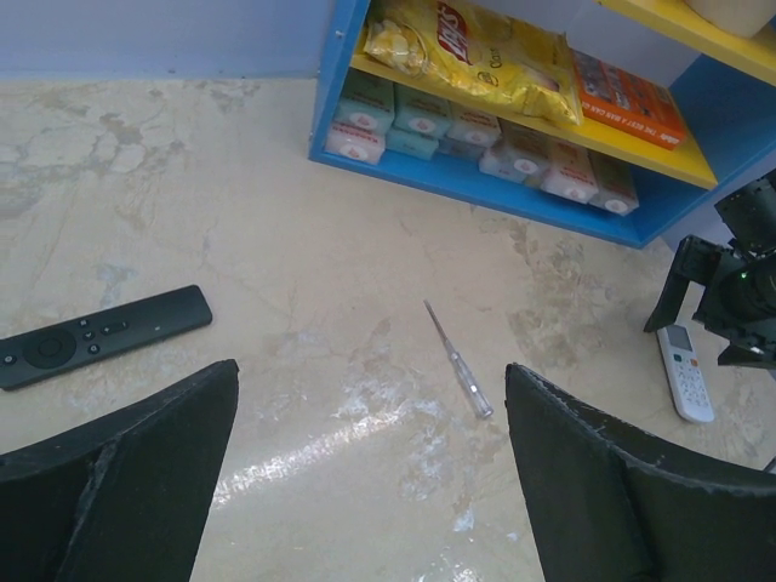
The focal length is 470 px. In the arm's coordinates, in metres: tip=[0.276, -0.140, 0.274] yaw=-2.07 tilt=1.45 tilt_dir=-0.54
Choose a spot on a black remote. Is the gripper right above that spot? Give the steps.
Black remote: pixel (103, 336)
Going straight down, the gripper lands at: (264, 513)
Offset right in the image ~ -0.142 m
Offset up in the image ~ 0.115 m
Image right, in the arm's axes = (cos(yaw), sin(yaw)) = (cos(-2.07), sin(-2.07)) = (-0.479, -0.878)
Image up, in the arm's axes = (-sin(yaw), cos(yaw)) = (0.878, -0.479)
Move = offset right * image right + offset up * image up = -0.142 * (-0.479, -0.878) + 0.115 * (0.878, -0.479) = (0.169, 0.070) m
Target = tip + move = (0.276, -0.140) + (0.169, 0.070) = (0.445, -0.070) m
Distance to move = sqrt(0.169**2 + 0.070**2) = 0.183 m
Lined up (within 0.02 m)? 0.183 >= 0.02, so no
